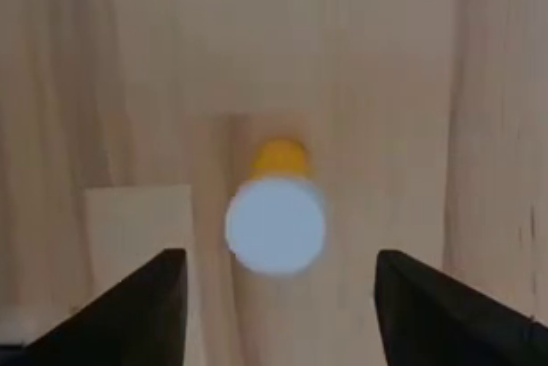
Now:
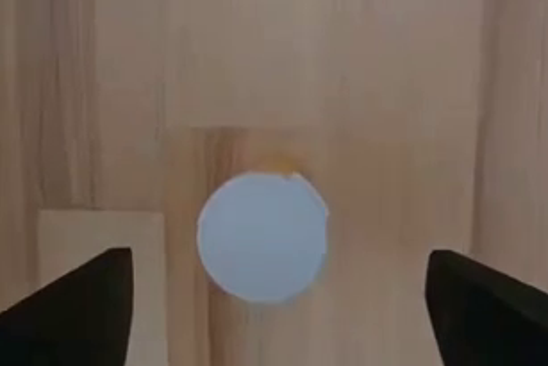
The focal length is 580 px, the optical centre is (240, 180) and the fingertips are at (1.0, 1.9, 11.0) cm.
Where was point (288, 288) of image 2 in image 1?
[298, 263]
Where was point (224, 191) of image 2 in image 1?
[243, 193]
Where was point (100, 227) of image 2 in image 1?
[137, 201]
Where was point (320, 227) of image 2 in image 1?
[318, 214]
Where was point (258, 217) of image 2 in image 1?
[272, 214]
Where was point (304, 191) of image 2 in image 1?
[307, 194]
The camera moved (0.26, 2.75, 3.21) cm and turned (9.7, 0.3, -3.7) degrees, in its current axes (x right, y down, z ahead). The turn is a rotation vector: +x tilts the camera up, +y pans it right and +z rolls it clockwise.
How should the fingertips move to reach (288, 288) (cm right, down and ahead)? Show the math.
Same point in image 1: (298, 263)
Lens distortion: small
With the camera's turn undone = (298, 263) rotated by (-9.7, -0.3, 3.7) degrees = (288, 370)
Disparity in y = 370 - 288 = 82 px
Pixels from centre = 370 - 180 = 190 px
Depth = (focal length · move down - pixels from centre · move ahead) / disparity = (580 · 2.75 - 190 · 3.21) / 82 = (1595 - 609.9) / 82 = 985.1 / 82 = 12.0 cm
Right of the camera = (x - centre x) · depth / focal length = (288 - 240) · 12.0 / 580 = 1.0 cm
Down from the camera = (y - centre y) · depth / focal length = (288 - 180) · 12.0 / 580 = 2.2 cm
Offset = (right, down, depth) - fingertips = (1.0, 2.2, 12.0) - (1.0, 1.9, 11.0) = (0.0, 0.3, 1.0) cm
If I closed now, would that point be between the fingertips? maybe
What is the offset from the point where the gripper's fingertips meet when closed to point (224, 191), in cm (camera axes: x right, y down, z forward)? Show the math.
Same point in image 1: (243, 193)
Lens distortion: small
With the camera's turn undone = (243, 193) rotated by (-9.7, -0.3, 3.7) degrees = (236, 293)
Disparity in y = 293 - 191 = 102 px
Pixels from centre = 293 - 180 = 113 px
Depth = (focal length · move down - pixels from centre · move ahead) / disparity = (580 · 2.75 - 113 · 3.21) / 102 = (1595 - 362.73) / 102 = 1232.27 / 102 = 12.1 cm
Right of the camera = (x - centre x) · depth / focal length = (224 - 240) · 12.1 / 580 = -0.3 cm
Down from the camera = (y - centre y) · depth / focal length = (191 - 180) · 12.1 / 580 = 0.2 cm
Offset = (right, down, depth) - fingertips = (-0.3, 0.2, 12.1) - (1.0, 1.9, 11.0) = (-1.3, -1.7, 1.1) cm
If I closed now, would that point be between the fingertips? no
